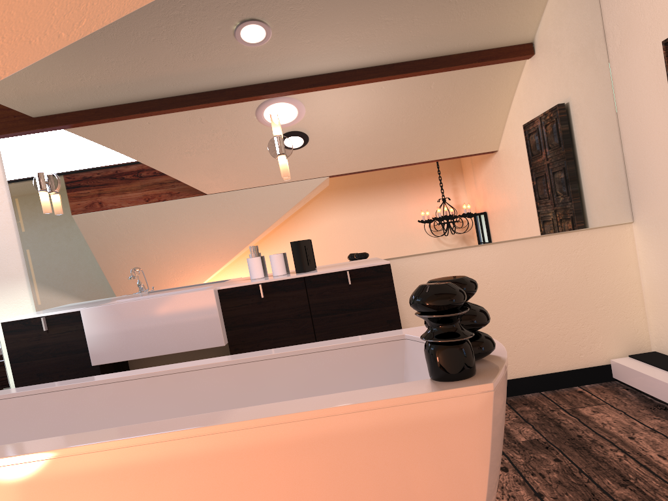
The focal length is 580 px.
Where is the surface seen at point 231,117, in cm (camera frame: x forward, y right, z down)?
(305, -54, -82)

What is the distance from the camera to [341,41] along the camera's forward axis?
3.05 metres

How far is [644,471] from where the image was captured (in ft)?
6.82

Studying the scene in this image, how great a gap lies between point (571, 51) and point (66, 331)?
2.92 metres

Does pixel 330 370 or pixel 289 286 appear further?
pixel 289 286

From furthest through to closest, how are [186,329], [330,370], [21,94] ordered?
1. [21,94]
2. [186,329]
3. [330,370]

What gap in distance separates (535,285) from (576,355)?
446 millimetres

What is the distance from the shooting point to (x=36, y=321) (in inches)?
107

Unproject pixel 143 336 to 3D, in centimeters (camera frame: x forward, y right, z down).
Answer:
(265, -87, 29)

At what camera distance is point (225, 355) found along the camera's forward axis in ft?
10.2

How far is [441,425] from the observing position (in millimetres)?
1162

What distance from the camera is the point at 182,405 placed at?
1.86 metres

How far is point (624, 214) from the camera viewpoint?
3.08 m

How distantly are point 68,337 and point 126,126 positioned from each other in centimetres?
113

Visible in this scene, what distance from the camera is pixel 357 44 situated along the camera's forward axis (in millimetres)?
3054

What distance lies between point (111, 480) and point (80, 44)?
2.62 meters

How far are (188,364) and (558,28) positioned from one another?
259 centimetres

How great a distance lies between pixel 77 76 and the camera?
3031mm

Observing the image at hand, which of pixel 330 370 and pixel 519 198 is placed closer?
pixel 330 370

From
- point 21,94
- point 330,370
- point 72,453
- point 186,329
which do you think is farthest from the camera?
point 21,94

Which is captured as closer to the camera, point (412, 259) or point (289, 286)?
point (289, 286)

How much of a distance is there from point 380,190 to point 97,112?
154 centimetres

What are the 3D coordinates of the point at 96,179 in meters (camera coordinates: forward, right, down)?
(3.04, -1.25, -0.50)
